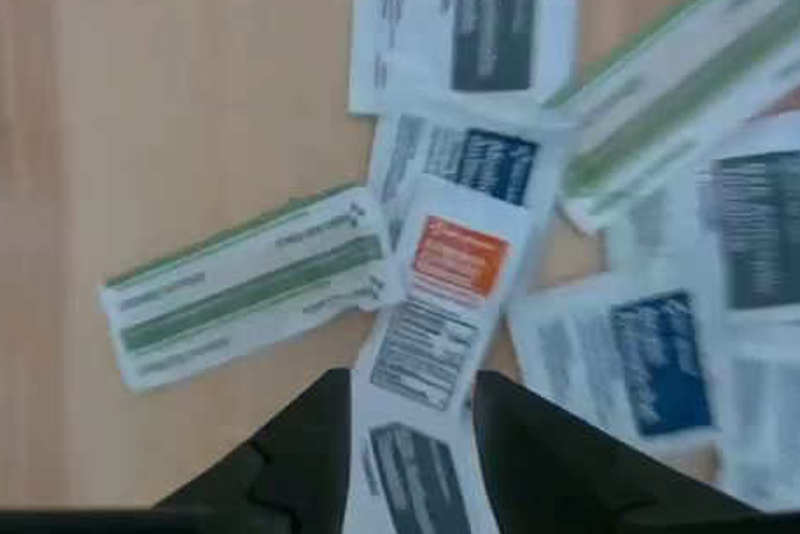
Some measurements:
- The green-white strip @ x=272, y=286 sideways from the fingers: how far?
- left: 3.4cm
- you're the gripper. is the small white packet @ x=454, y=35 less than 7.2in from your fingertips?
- yes
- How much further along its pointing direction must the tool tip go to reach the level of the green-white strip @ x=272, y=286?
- ~5.0cm
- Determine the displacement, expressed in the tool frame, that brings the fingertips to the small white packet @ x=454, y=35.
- right: 1.4cm, up: 6.6cm, forward: 6.2cm
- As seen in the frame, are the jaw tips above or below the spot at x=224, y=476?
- above
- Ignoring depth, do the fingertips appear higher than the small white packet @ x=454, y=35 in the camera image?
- no
